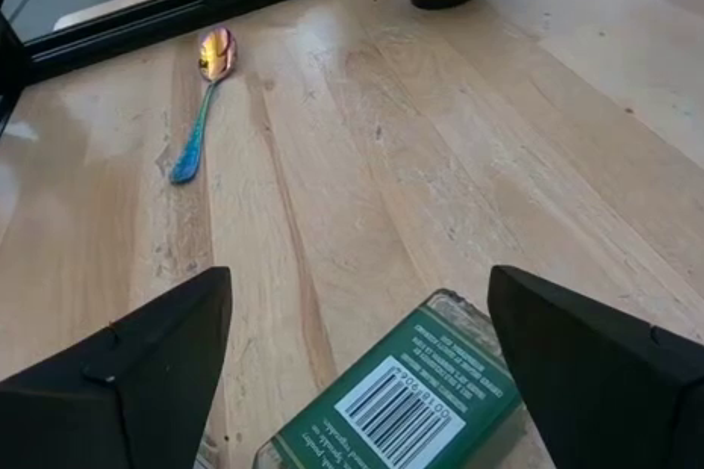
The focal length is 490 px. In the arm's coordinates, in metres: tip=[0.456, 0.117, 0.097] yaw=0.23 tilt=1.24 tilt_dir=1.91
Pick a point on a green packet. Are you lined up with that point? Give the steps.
Green packet: at (420, 391)
Going straight down, the gripper lands at: (396, 391)
Error right in the image ≈ 0.006 m
Error up in the image ≈ 0.000 m
Image right, in the arm's axes = (cos(yaw), sin(yaw)) = (cos(0.23), sin(0.23)) = (0.974, 0.228)
Image up, in the arm's axes = (-sin(yaw), cos(yaw)) = (-0.228, 0.974)
Move = error right * image right + error up * image up = 0.006 * (0.974, 0.228) + 0.000 * (-0.228, 0.974) = (0.006, 0.001) m
Goal = tip + move = (0.456, 0.117) + (0.006, 0.001) = (0.462, 0.118) m
Distance to move = sqrt(0.006^2 + 0.001^2) = 0.006 m
Lined up (within 0.02 m)? 0.006 < 0.02, so yes
